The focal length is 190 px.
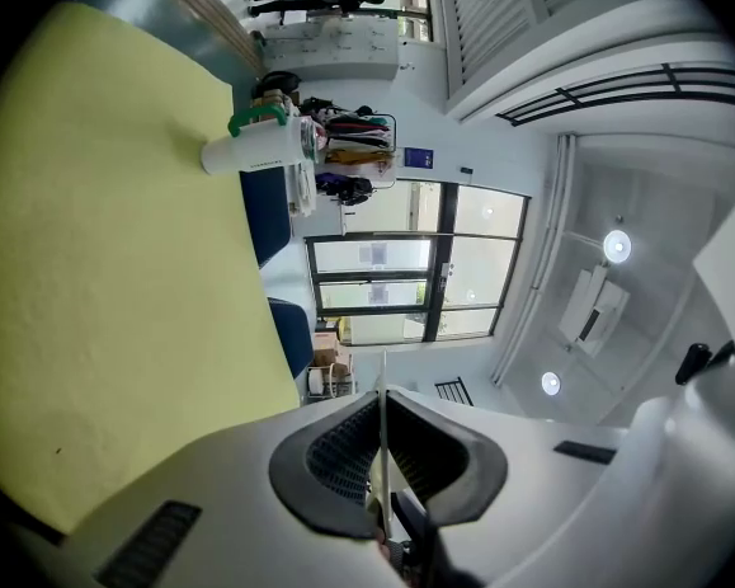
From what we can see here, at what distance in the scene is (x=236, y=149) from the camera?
0.278 m

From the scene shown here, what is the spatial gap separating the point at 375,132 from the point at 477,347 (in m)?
5.050

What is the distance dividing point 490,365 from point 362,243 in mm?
4967

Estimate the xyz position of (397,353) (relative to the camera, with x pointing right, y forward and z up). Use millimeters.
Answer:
(701, 4278, -1390)

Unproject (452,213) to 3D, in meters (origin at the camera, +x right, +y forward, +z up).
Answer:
(1.570, 3.231, 1.507)

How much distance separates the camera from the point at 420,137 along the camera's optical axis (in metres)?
2.411

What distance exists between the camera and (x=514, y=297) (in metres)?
3.858

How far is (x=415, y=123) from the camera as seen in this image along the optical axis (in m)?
2.307

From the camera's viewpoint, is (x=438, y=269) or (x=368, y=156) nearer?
(x=368, y=156)

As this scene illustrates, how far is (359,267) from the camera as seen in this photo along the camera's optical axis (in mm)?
3694

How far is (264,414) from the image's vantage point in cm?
51.0

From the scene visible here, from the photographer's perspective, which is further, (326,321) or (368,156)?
(326,321)

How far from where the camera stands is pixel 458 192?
10.087 ft

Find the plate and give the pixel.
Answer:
(382,401)

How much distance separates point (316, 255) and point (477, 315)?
405.6 centimetres

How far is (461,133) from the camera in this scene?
2.358 metres

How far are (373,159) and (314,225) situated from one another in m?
1.273

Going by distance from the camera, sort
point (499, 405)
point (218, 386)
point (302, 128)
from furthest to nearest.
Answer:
point (499, 405) → point (218, 386) → point (302, 128)
